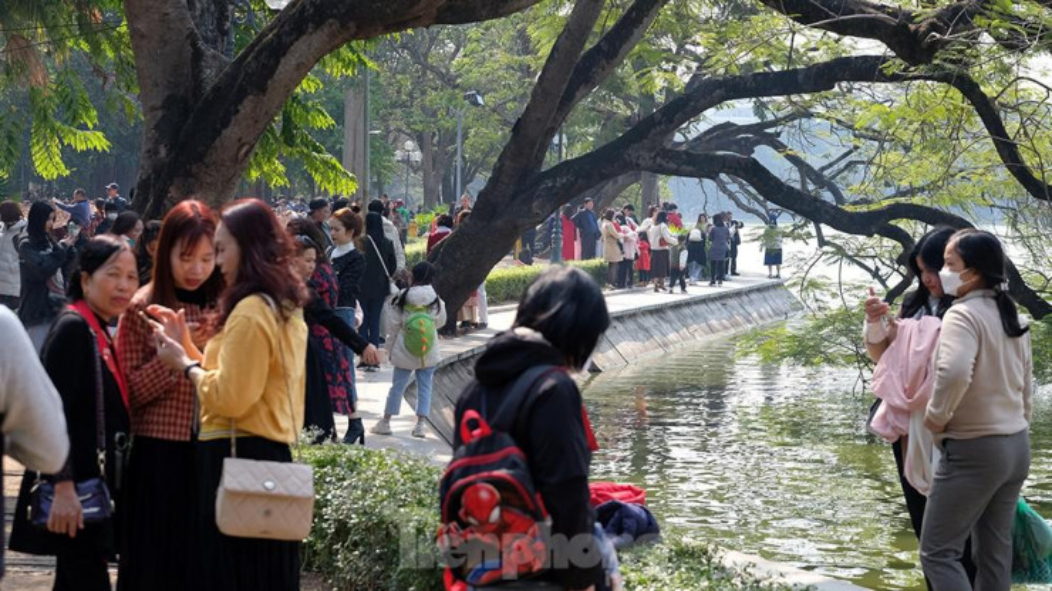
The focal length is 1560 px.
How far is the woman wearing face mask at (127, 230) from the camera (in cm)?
1005.5
